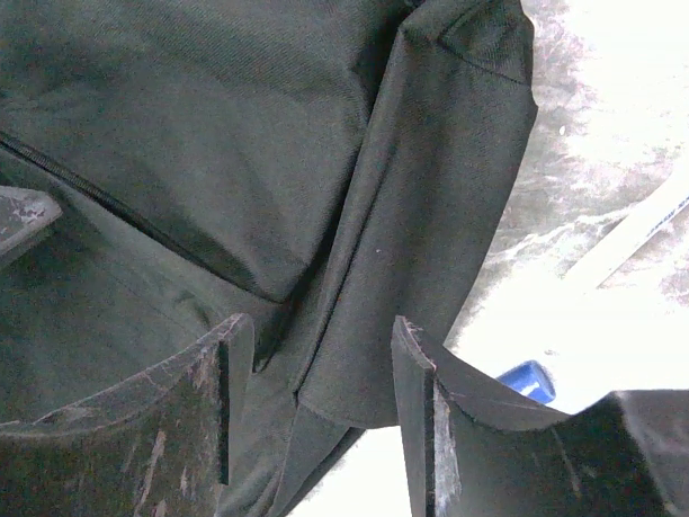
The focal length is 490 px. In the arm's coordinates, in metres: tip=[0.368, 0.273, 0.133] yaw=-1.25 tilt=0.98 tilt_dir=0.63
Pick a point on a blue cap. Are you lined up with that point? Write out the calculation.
Blue cap: at (528, 381)
Spot straight below the gripper: (428, 311)
Gap right in the image ≈ 0.050 m
Gap up in the image ≈ -0.029 m
Image right, in the arm's axes = (cos(yaw), sin(yaw)) = (cos(-1.25), sin(-1.25)) = (0.315, -0.949)
Image up, in the arm's axes = (-sin(yaw), cos(yaw)) = (0.949, 0.315)
Move = gap right * image right + gap up * image up = 0.050 * (0.315, -0.949) + (-0.029) * (0.949, 0.315) = (-0.012, -0.057) m
Goal = tip + move = (0.368, 0.273) + (-0.012, -0.057) = (0.356, 0.216) m
Distance to move = sqrt((-0.012)^2 + (-0.057)^2) = 0.058 m
Lined up (within 0.02 m)? 0.058 >= 0.02, so no
